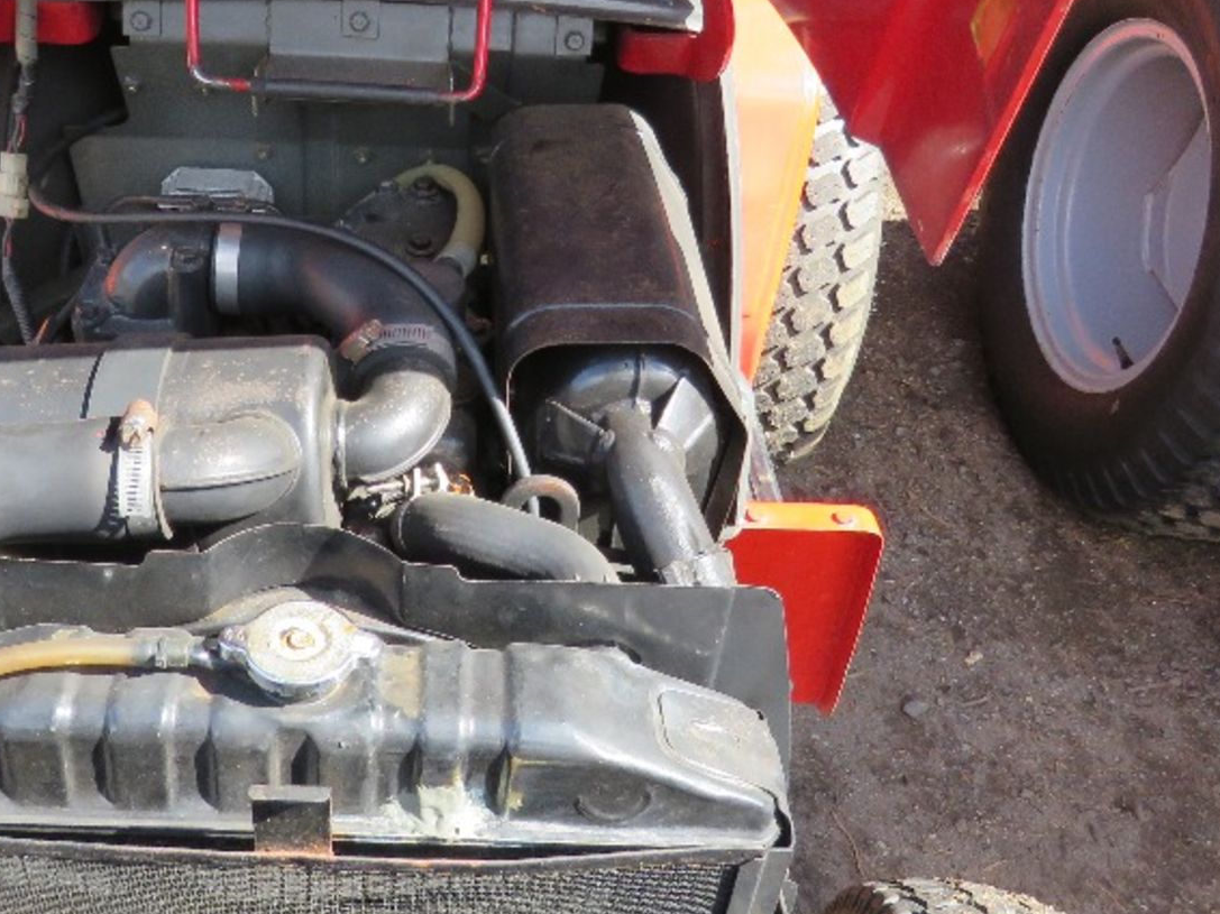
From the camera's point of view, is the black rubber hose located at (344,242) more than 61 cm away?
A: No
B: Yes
B
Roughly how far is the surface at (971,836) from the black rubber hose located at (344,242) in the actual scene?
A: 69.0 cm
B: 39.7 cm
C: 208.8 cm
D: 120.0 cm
A
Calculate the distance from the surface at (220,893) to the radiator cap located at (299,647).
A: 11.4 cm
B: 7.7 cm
A
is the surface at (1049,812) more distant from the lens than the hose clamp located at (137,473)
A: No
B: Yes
B
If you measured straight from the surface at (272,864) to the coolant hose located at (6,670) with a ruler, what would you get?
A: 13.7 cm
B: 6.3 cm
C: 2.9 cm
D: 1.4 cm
A
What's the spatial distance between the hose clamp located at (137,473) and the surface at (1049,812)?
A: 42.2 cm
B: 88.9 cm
B
